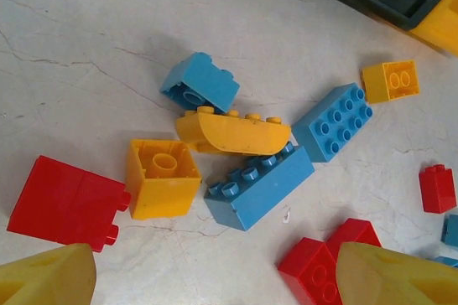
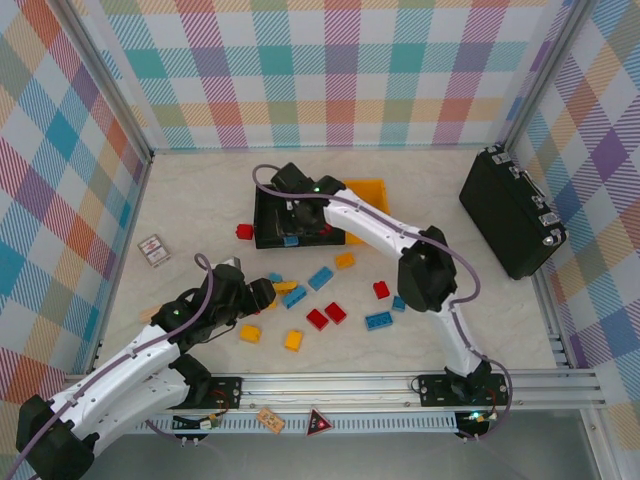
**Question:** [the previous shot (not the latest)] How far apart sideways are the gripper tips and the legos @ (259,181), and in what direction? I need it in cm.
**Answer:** right by 2.6 centimeters

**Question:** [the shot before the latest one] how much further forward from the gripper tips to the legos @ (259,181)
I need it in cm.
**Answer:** ~8.8 centimeters

